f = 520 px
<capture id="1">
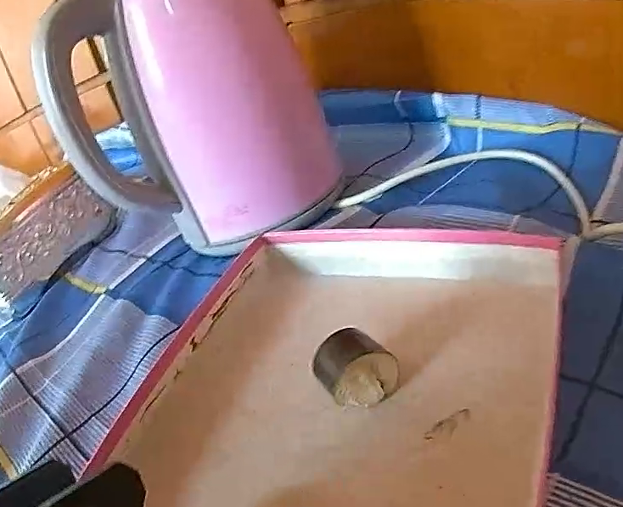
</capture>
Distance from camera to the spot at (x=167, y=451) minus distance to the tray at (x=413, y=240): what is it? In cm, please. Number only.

-5.5

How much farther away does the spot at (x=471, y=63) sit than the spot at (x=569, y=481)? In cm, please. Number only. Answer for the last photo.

27.2

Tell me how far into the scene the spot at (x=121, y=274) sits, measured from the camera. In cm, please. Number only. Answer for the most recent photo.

45.2

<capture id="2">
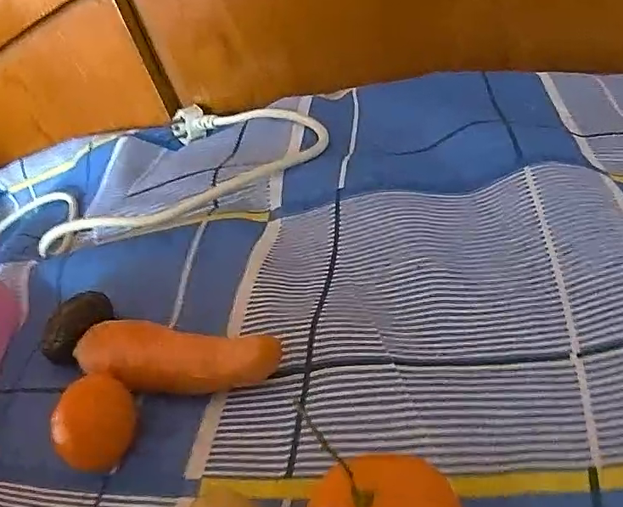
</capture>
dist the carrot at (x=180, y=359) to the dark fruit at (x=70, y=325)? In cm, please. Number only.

8.4

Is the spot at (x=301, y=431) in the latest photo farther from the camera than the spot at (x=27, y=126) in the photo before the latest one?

no

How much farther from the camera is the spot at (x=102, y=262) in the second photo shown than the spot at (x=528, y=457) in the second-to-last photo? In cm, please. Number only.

10.7

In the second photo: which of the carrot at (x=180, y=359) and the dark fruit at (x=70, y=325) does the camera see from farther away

dark fruit

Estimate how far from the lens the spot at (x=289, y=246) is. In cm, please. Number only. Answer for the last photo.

24.9

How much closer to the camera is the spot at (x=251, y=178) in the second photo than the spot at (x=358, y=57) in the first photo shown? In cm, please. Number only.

22.5

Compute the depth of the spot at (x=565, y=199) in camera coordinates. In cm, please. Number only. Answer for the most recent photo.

21.0

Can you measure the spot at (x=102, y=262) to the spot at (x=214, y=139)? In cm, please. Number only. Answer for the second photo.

12.7

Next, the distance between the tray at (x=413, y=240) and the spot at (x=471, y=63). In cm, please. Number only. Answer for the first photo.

24.4

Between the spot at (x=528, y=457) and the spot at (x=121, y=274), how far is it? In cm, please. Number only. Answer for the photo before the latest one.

37.7

